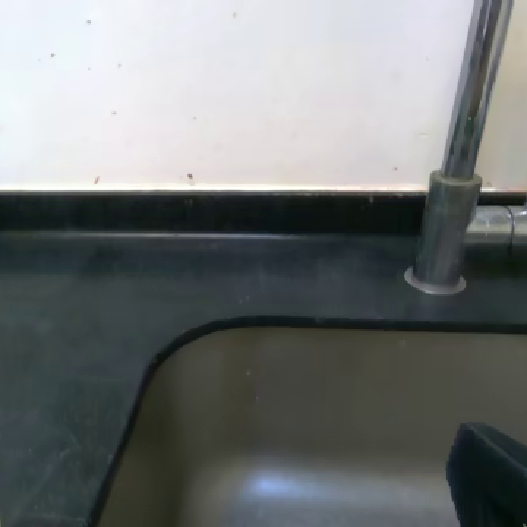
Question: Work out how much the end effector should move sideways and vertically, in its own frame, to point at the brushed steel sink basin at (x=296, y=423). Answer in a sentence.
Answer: It's 6.2 cm right and 23.0 cm down.

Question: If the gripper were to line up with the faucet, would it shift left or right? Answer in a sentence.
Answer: Pretty sure it's right.

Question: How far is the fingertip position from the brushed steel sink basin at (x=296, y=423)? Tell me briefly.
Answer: approx 32.8 cm

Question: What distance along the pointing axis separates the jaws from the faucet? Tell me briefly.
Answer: 27.1 cm along the approach axis.

